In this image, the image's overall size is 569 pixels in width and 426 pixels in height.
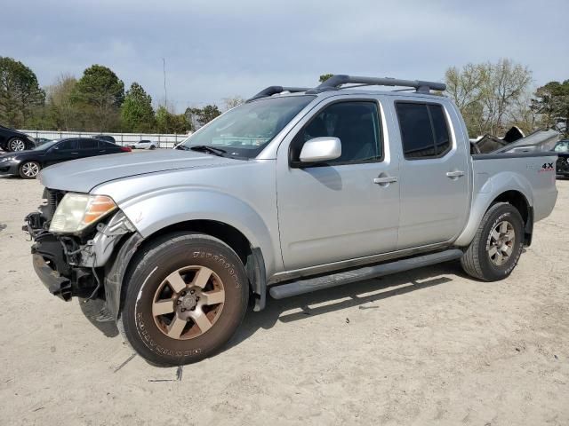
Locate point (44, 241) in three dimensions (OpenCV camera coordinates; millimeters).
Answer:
(-1571, 189, 2898)

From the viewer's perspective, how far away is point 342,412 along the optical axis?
2541 millimetres

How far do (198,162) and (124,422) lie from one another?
1.68 meters

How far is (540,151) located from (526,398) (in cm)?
356

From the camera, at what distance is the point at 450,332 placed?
356 centimetres

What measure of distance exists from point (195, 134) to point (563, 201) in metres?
10.9

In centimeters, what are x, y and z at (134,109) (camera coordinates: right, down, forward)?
(-1901, -1314, 5609)

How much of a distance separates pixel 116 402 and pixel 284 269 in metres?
1.45

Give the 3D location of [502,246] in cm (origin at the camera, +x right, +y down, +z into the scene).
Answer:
(238, 36, 482)

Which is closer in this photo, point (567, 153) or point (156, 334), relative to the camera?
point (156, 334)

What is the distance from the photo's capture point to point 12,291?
424 centimetres

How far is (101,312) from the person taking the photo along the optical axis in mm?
2934

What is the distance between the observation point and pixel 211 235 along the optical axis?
3107 mm

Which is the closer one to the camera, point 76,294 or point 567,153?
point 76,294

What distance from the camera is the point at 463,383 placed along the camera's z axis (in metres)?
2.83

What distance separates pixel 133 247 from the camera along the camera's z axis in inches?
106

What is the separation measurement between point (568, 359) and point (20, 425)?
3552mm

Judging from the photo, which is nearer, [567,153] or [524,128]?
[567,153]

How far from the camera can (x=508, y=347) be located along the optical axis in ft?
10.9

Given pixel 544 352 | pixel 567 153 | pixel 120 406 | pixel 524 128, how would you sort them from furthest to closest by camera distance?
pixel 524 128, pixel 567 153, pixel 544 352, pixel 120 406

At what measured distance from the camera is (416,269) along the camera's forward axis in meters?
5.20

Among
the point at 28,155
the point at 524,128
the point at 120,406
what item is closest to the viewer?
the point at 120,406

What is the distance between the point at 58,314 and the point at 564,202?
460 inches
